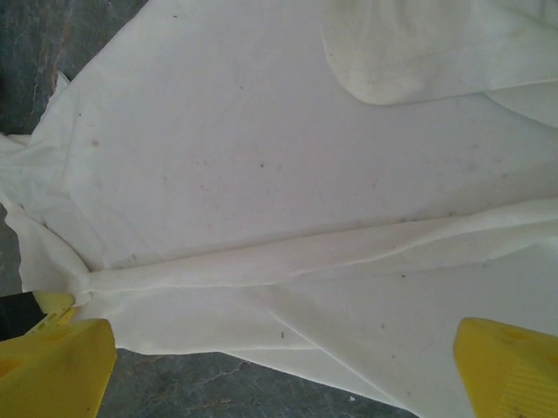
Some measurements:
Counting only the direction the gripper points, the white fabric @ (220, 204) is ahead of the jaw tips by 17.2 centimetres.
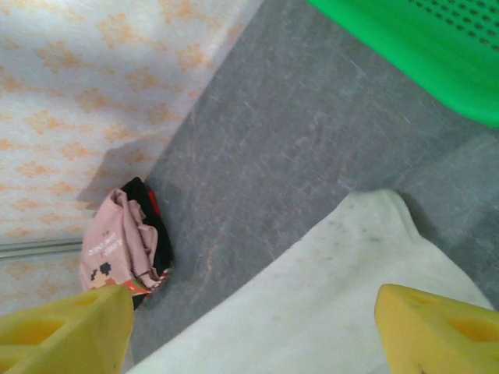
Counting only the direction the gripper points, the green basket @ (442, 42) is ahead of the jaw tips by 22.3 centimetres.
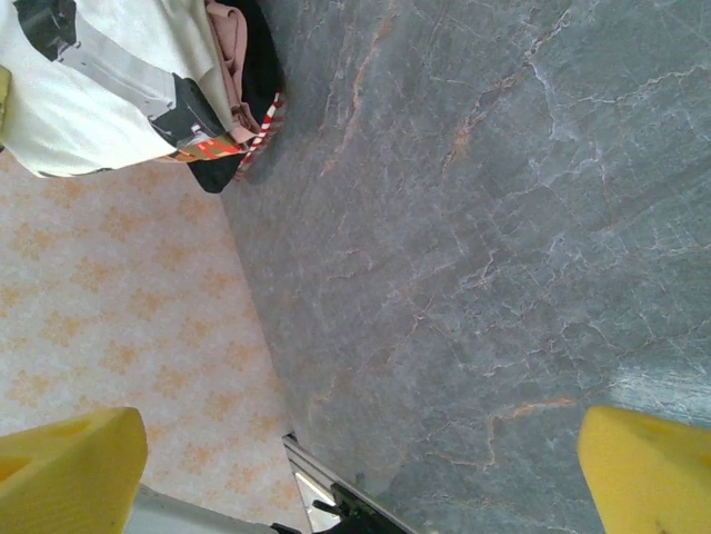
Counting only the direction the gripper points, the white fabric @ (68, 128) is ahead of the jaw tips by 34.4 centimetres.
